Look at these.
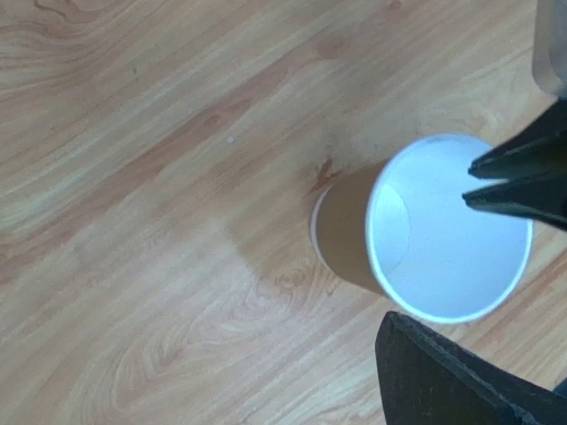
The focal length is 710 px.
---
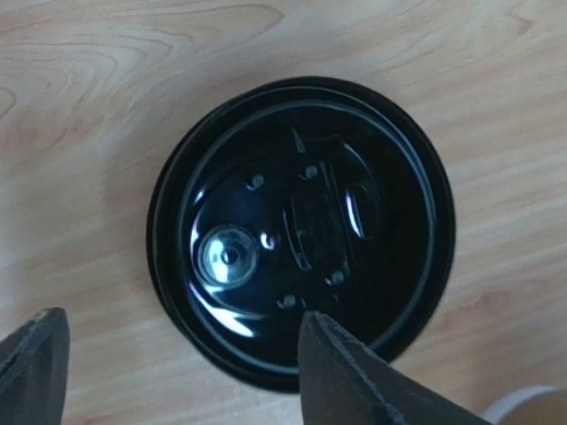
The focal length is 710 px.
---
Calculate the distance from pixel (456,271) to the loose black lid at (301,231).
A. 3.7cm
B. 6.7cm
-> B.
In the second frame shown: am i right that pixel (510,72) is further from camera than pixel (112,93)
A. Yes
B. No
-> A.
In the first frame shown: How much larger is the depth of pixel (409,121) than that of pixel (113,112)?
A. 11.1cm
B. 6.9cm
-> B.
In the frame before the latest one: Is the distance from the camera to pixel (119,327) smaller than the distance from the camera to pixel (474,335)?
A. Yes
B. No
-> A.
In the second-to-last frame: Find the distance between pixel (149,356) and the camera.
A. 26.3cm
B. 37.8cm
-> B.
